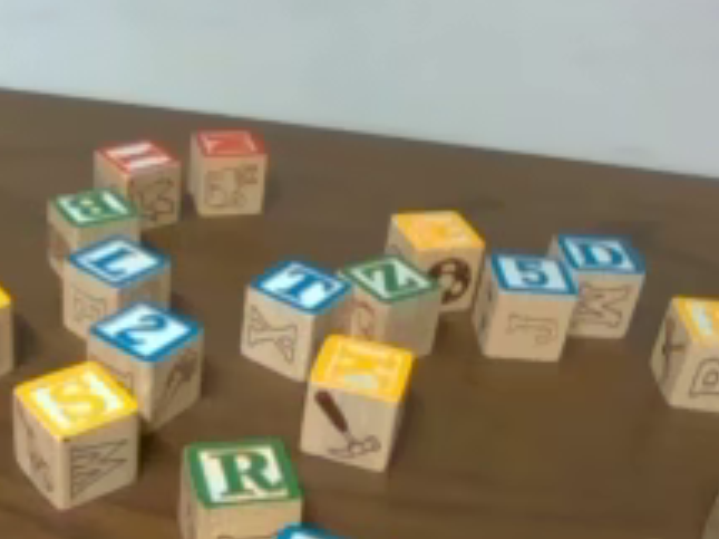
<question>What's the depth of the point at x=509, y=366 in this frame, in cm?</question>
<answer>43.5 centimeters.</answer>
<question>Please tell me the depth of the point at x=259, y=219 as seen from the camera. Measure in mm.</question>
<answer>513 millimeters.</answer>
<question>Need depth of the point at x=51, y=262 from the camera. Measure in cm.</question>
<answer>44.8 centimeters.</answer>
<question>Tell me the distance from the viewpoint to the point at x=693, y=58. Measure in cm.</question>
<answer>59.6 centimeters.</answer>
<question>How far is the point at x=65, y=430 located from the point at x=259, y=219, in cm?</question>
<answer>21.7 centimeters.</answer>
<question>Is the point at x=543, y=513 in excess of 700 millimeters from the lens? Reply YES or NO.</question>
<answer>NO.</answer>
